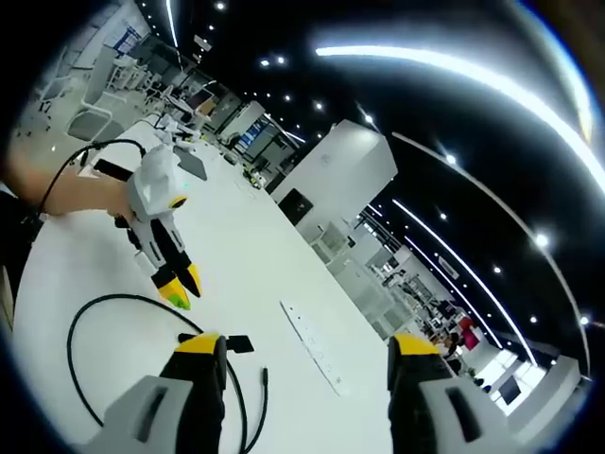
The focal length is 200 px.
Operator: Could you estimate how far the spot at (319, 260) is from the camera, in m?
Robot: Maybe 1.162 m.
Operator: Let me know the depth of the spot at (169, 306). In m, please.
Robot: Depth: 0.243 m.
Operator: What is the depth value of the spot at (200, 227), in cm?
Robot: It's 48.2 cm away.
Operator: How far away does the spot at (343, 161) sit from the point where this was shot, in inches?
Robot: Looks like 118.5 in.
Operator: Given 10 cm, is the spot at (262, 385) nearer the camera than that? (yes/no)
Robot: No
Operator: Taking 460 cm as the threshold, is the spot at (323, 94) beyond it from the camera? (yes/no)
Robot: No
